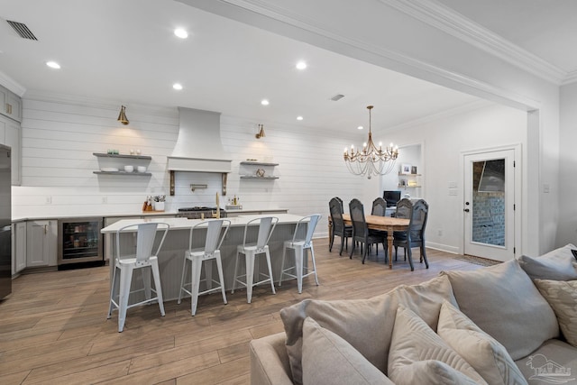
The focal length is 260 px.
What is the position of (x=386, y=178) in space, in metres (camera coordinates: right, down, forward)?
(2.87, -0.40, 7.52)

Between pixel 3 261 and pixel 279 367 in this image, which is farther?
pixel 3 261

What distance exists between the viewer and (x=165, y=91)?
14.3 ft

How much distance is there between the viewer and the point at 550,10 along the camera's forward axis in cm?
233

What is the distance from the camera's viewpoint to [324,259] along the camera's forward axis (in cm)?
482

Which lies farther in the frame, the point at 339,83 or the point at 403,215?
the point at 403,215

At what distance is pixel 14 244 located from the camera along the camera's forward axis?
146 inches

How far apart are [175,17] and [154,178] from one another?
11.2 ft

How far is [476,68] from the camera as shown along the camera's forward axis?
276 centimetres

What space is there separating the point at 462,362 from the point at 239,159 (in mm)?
5564

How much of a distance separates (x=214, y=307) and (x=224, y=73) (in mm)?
3116

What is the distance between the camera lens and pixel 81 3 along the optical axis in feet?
7.55

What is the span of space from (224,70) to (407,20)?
7.81 feet

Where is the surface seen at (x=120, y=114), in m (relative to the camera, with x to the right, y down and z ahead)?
(-3.01, -1.39, 4.58)

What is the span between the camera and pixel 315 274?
359 cm

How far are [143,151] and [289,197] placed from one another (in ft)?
11.1

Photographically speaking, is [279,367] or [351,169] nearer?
[279,367]

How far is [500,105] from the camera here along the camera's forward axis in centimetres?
457

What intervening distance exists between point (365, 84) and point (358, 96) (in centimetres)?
53

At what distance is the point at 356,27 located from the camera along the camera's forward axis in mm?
2051

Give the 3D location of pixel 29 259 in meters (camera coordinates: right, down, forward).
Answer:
(-3.97, 1.02, 3.92)

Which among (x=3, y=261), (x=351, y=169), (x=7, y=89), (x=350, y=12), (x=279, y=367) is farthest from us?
(x=351, y=169)

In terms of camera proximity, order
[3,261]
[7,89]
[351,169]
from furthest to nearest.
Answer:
1. [351,169]
2. [7,89]
3. [3,261]
